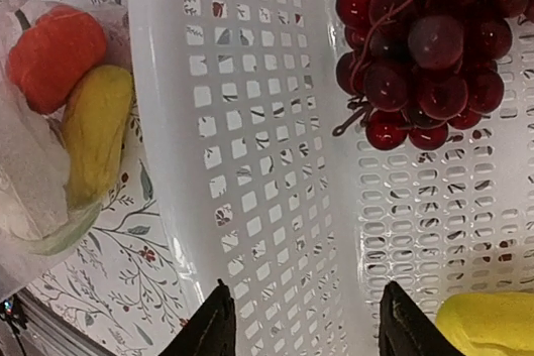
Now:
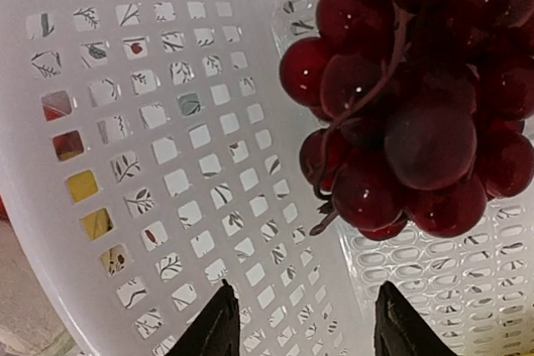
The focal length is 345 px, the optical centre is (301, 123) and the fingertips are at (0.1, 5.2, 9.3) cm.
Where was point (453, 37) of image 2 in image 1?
out of view
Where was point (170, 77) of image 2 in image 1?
out of view
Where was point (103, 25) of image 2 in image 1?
out of view
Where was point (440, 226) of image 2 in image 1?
[436, 104]
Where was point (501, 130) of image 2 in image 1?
[478, 66]
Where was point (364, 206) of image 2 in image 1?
[386, 90]
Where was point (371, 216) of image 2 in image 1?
[390, 98]
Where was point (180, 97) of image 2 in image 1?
[259, 8]
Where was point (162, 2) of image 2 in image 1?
out of view
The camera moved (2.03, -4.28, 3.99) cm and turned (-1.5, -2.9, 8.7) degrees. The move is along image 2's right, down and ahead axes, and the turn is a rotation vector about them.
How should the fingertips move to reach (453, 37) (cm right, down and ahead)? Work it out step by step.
Match in image 1: out of view, so can't triangulate
Depth by eye ~ 7.4 cm
Right of the camera ~ 3.6 cm
Down from the camera ~ -2.0 cm
From the fingertips = (right, down, depth) - fingertips = (3.6, -2.0, 7.4) - (0.1, 5.2, 9.3) = (3.5, -7.2, -1.9) cm
Between the fingers? no
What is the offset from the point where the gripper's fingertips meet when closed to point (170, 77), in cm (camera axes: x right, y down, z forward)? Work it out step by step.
Match in image 1: out of view, so can't triangulate
Depth by eye ~ 9.7 cm
Right of the camera ~ -3.9 cm
Down from the camera ~ -1.4 cm
From the fingertips = (right, down, depth) - fingertips = (-3.9, -1.4, 9.7) - (0.1, 5.2, 9.3) = (-4.0, -6.6, 0.4) cm
Between the fingers? no
